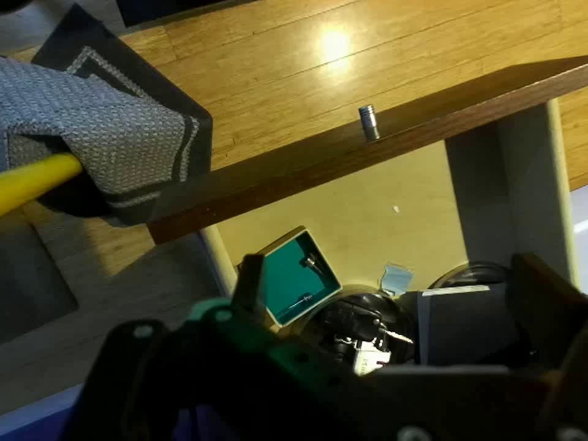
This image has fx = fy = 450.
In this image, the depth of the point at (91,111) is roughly one thousand one hundred one millimetres.
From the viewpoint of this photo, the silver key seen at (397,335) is four hundred forty-six millimetres away.
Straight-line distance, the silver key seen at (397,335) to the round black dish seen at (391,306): thirty millimetres.
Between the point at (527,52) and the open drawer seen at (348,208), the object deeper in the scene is the point at (527,52).
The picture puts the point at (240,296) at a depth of one hundred twenty-nine millimetres.
